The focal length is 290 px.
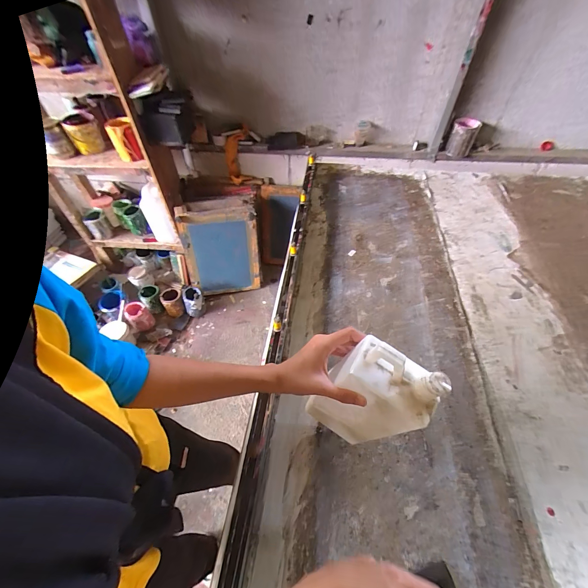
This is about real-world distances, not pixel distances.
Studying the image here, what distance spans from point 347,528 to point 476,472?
210mm

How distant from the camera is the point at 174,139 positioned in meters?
1.140

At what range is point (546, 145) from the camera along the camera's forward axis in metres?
1.394

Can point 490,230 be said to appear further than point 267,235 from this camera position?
No

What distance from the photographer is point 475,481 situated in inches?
16.67

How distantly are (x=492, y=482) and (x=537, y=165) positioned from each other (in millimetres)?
1587

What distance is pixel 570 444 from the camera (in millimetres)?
453

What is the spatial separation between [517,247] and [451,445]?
1.833ft

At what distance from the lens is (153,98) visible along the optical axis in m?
1.041

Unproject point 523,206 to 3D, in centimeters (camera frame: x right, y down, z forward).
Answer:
(68.1, -25.8, 85.2)

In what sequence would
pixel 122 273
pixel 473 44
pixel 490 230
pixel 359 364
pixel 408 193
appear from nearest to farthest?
pixel 359 364
pixel 490 230
pixel 408 193
pixel 473 44
pixel 122 273

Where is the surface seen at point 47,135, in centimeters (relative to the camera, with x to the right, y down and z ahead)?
(-103.7, -66.6, 120.6)

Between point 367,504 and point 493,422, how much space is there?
0.250 m

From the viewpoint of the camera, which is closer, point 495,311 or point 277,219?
point 495,311

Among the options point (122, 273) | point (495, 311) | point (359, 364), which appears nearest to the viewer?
point (359, 364)

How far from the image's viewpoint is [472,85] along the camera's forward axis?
1248 millimetres

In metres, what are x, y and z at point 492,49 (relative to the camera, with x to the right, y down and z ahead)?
(0.796, -0.978, 1.150)

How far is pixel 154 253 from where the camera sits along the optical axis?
1702mm

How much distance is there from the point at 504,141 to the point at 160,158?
62.54 inches

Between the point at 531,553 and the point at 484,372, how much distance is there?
252 millimetres

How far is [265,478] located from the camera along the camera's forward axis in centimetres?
44.4

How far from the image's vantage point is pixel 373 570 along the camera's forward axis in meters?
0.290

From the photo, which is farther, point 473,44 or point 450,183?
point 473,44
